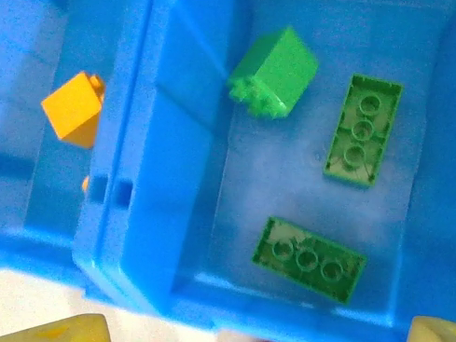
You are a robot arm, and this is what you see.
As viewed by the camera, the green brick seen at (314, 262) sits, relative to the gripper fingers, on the right.
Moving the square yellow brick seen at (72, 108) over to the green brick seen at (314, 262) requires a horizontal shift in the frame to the right.
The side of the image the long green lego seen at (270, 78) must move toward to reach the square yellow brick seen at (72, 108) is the left.
